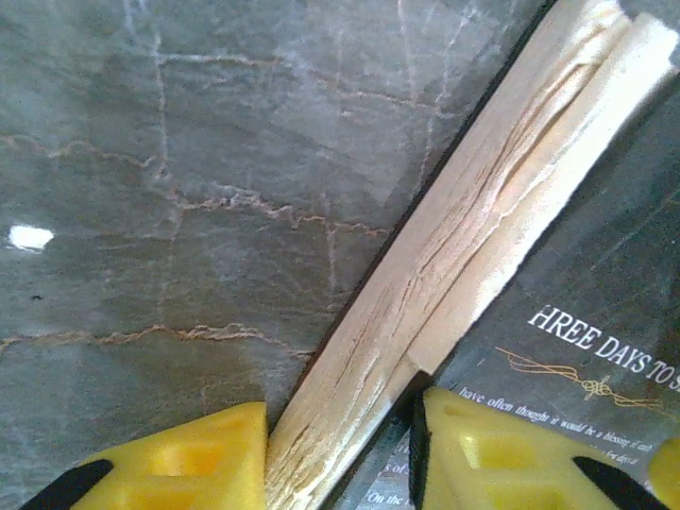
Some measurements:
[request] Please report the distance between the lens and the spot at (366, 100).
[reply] around 6.7cm
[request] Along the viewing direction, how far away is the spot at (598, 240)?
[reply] around 8.6cm
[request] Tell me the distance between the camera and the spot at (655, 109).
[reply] around 7.1cm
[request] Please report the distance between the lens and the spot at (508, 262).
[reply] around 7.6cm
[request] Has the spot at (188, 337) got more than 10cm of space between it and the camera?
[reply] no
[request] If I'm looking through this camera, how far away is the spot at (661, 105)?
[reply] around 7.1cm
